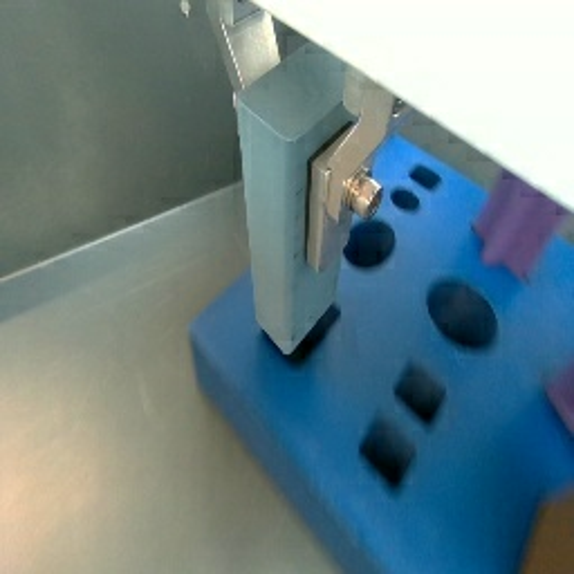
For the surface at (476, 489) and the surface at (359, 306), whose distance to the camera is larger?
the surface at (359, 306)
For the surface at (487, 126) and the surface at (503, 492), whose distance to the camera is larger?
the surface at (503, 492)
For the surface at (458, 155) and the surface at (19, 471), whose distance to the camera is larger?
the surface at (458, 155)
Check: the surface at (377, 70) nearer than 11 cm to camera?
yes
